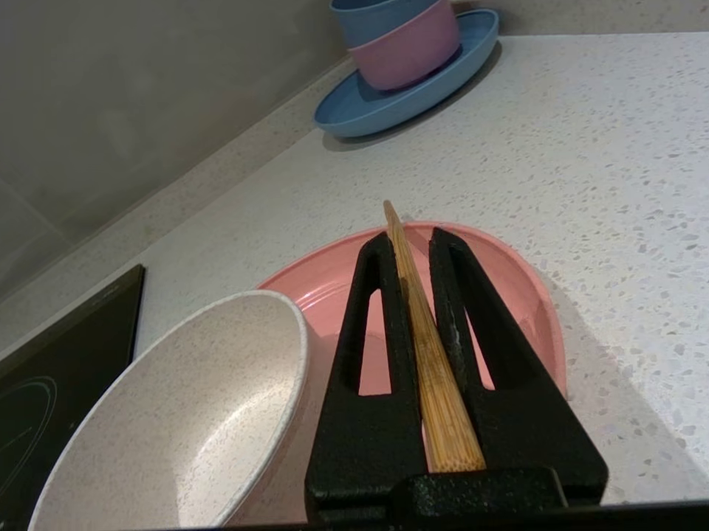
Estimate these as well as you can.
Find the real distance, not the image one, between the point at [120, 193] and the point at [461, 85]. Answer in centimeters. 37.2 centimetres
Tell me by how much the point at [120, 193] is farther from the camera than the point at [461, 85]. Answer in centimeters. 14.0 centimetres
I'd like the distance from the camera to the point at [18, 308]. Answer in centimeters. 53.3 centimetres
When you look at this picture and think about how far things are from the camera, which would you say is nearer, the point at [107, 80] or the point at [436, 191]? the point at [436, 191]
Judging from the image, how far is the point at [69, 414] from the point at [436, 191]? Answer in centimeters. 28.2 centimetres
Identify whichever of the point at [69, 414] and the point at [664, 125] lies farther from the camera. the point at [69, 414]
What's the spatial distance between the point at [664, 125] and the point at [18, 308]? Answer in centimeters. 60.7 centimetres
